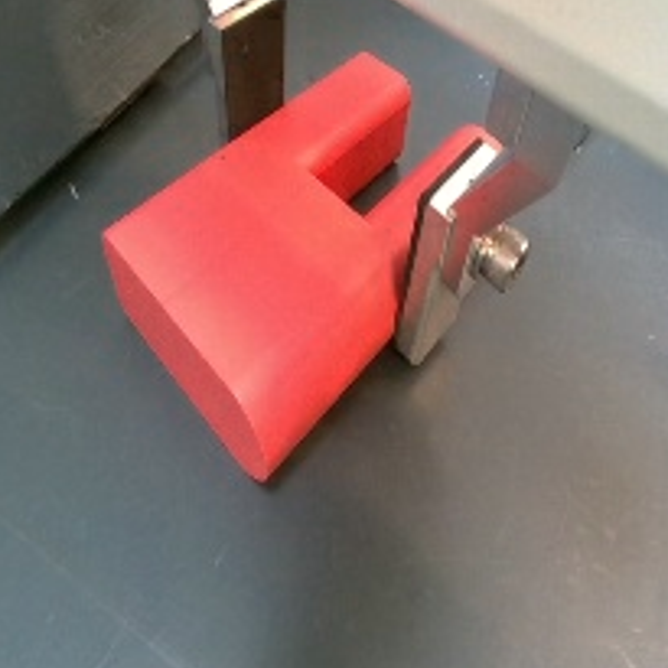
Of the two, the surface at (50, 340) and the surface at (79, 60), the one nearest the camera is the surface at (50, 340).
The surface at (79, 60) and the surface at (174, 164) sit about 4.1 cm from each other.
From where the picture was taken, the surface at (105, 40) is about 17.6 cm away.
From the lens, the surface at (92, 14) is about 17.3 cm away.
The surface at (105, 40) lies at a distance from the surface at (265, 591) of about 15.3 cm.
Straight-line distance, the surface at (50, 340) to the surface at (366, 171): 11.4 cm.
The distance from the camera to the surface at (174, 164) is 17.6 cm.
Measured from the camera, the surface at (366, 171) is 18.7 cm away.
